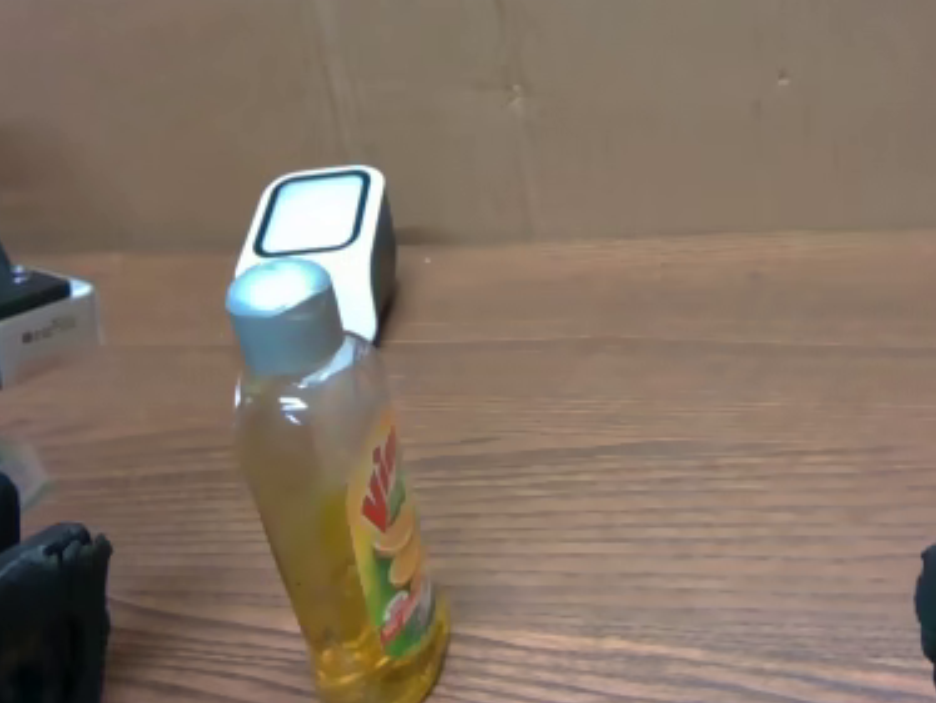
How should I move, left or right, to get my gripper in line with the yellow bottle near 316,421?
left
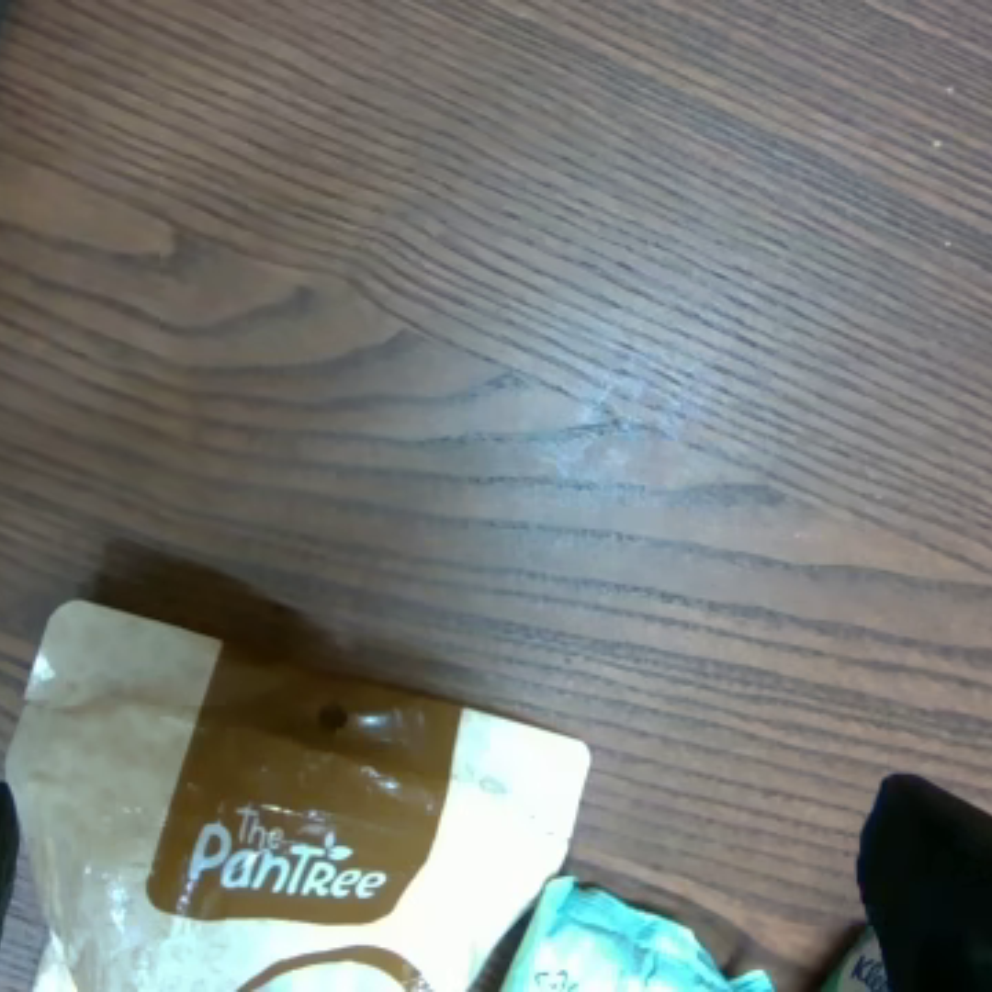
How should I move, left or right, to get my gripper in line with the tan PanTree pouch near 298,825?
left
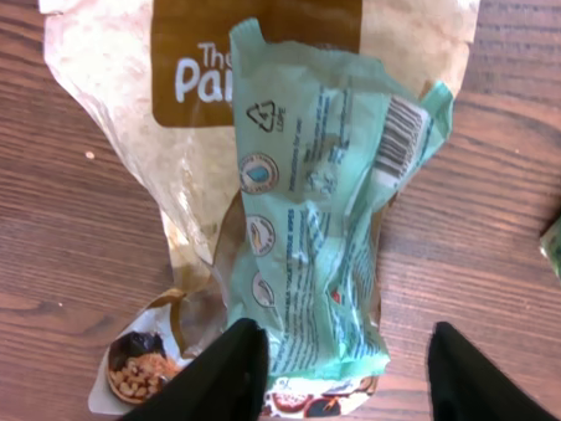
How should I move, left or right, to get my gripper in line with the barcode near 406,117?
right
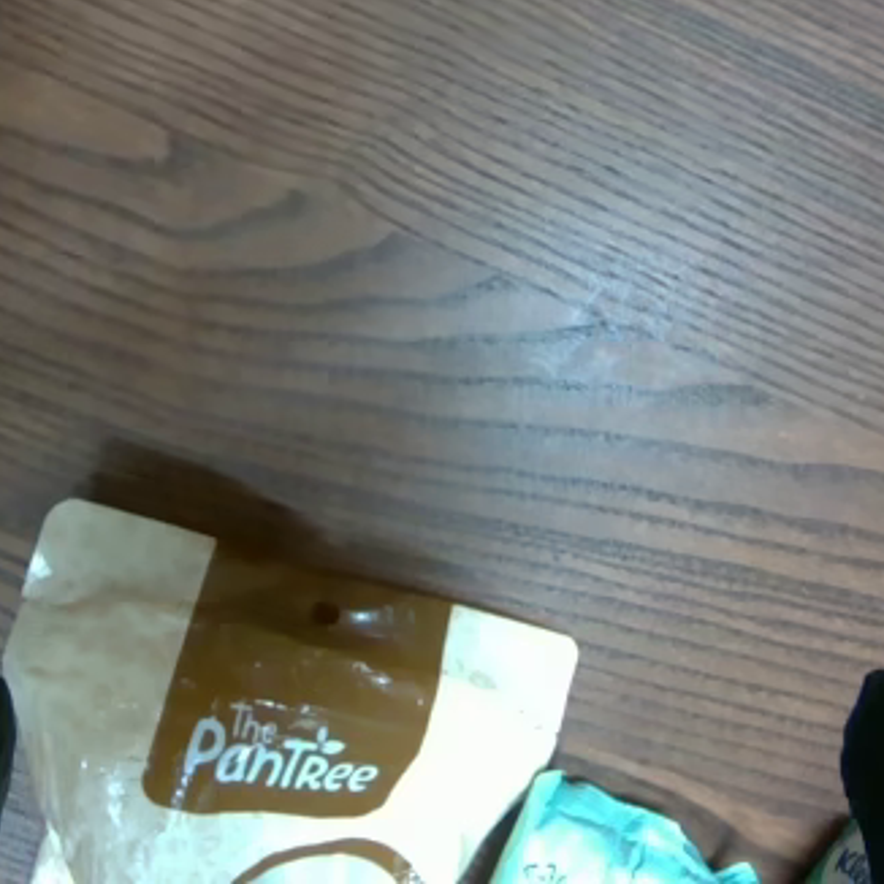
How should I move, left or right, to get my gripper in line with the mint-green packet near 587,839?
right
